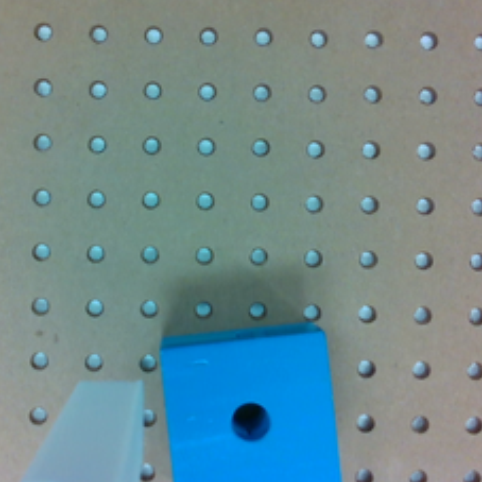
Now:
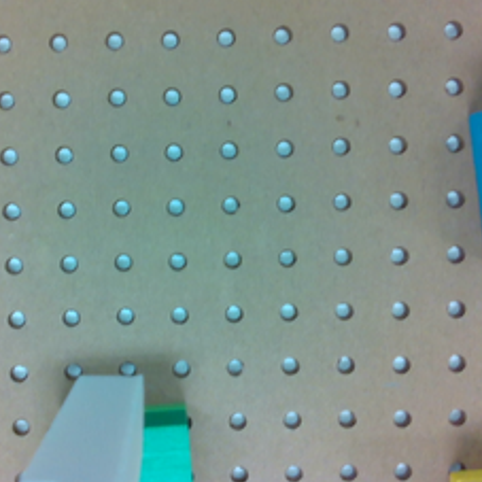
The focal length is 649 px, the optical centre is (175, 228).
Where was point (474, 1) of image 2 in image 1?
[171, 228]
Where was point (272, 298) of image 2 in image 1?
out of view
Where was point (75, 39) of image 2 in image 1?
out of view
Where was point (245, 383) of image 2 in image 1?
out of view
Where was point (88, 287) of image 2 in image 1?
out of view
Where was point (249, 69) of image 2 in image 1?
out of view
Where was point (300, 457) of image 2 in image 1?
out of view
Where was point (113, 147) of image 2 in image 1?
out of view
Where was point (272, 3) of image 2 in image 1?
out of view
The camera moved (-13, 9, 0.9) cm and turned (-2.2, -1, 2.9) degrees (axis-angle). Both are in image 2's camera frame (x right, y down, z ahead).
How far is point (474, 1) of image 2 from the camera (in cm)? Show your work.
Match in image 1: (171, 228)
Lens distortion: small
With the camera's turn undone = (171, 228) rotated by (2.2, 1, -2.9) degrees = (182, 203)
Disparity in x = 182 − 474 = -292 px
Pixels from centre = 182 − 175 = 7 px
Depth = (focal length × move right − pixels from centre × move ahead) ÷ disparity = (649 × (-13) − 7 × 0.9) ÷ (-292) = (-8437 − 6.3) ÷ (-292) = -8443.3 ÷ (-292) = 28.9 cm
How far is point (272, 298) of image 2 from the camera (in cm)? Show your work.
Match in image 1: out of view, so can't triangulate
Depth ≈ 30.0 cm
